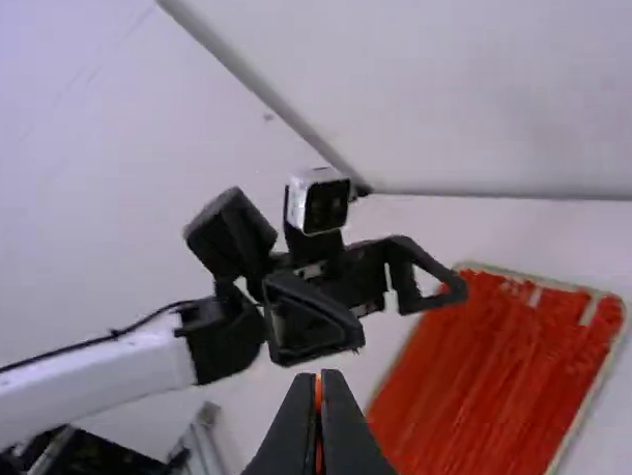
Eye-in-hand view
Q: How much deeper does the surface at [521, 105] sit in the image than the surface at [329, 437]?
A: 44.8 centimeters
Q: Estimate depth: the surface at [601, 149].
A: 48.9 centimeters
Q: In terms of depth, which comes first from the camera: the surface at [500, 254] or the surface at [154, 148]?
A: the surface at [500, 254]
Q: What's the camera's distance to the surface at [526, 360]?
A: 46.1 centimeters
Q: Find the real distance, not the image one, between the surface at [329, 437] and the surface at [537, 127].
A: 56.9 centimeters
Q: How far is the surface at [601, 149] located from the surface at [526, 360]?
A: 27.1 centimeters
